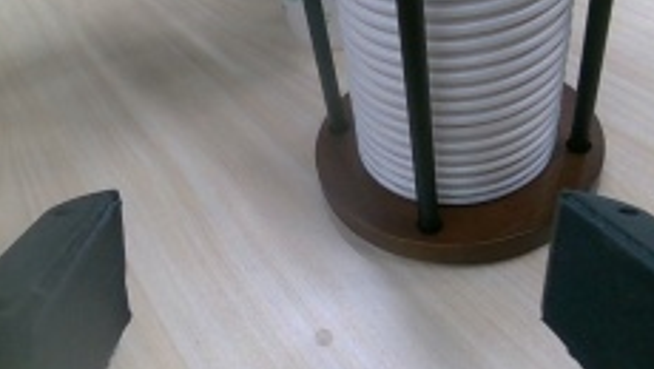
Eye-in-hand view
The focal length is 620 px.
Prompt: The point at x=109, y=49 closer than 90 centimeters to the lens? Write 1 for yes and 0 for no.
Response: 1

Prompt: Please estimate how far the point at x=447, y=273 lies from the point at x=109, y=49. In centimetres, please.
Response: It's about 24.8 centimeters.

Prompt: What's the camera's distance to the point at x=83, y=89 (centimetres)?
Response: The camera is 33.5 centimeters from the point at x=83, y=89.

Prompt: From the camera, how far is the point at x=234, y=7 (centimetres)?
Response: I'd say 36.4 centimeters.

